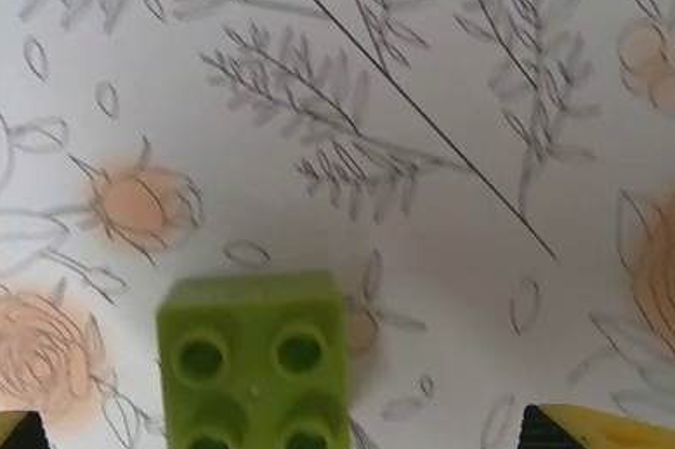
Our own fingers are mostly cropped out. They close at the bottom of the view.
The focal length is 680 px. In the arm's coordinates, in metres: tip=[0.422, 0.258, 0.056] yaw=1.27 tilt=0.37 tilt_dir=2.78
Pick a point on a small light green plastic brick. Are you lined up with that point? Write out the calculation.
Small light green plastic brick: at (254, 371)
Spot straight below the gripper: (281, 388)
Gap right in the image ≈ -0.004 m
Gap up in the image ≈ 0.002 m
Image right, in the arm's axes = (cos(yaw), sin(yaw)) = (cos(1.27), sin(1.27)) = (0.296, 0.955)
Image up, in the arm's axes = (-sin(yaw), cos(yaw)) = (-0.955, 0.296)
Move = gap right × image right + gap up × image up = -0.004 × (0.296, 0.955) + 0.002 × (-0.955, 0.296) = (-0.003, -0.003) m
New position = tip + move = (0.422, 0.258) + (-0.003, -0.003) = (0.419, 0.255) m
Length of the move = √((-0.003)² + (-0.003)²) = 0.004 m
Lined up (within 0.02 m)? 0.004 < 0.02, so yes
